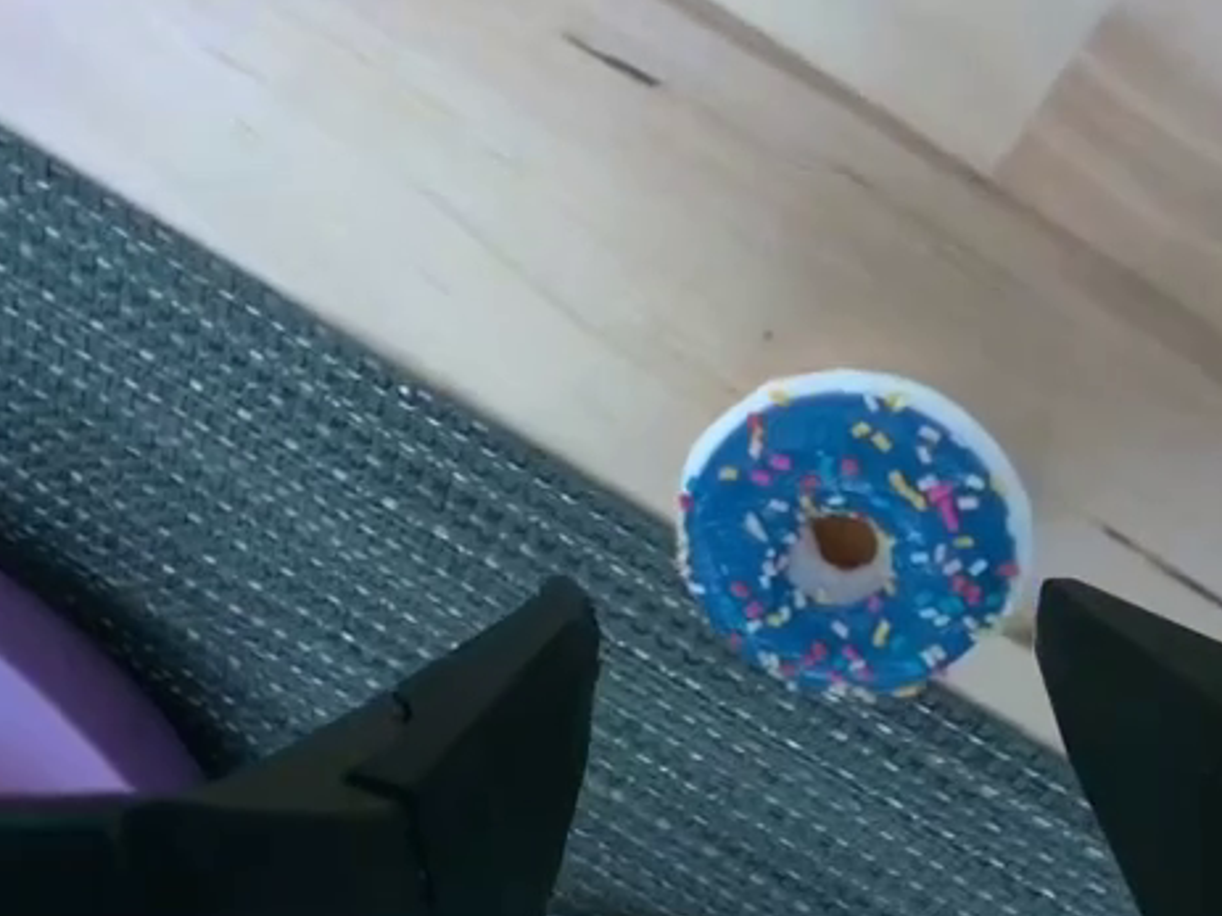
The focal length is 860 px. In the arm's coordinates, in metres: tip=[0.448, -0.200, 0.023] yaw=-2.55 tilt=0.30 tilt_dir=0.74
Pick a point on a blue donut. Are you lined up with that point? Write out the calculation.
Blue donut: at (853, 537)
Spot straight below the gripper: (840, 576)
Error right in the image ≈ 0.001 m
Error up in the image ≈ 0.004 m
Image right, in the arm's axes = (cos(yaw), sin(yaw)) = (cos(-2.55), sin(-2.55)) = (-0.830, -0.558)
Image up, in the arm's axes = (-sin(yaw), cos(yaw)) = (0.558, -0.830)
Move = error right * image right + error up * image up = 0.001 * (-0.830, -0.558) + 0.004 * (0.558, -0.830) = (0.001, -0.004) m
Goal = tip + move = (0.448, -0.200) + (0.001, -0.004) = (0.449, -0.204) m
Length of the move = sqrt(0.001^2 + (-0.004)^2) = 0.004 m
Lined up (within 0.02 m)? 0.004 < 0.02, so yes
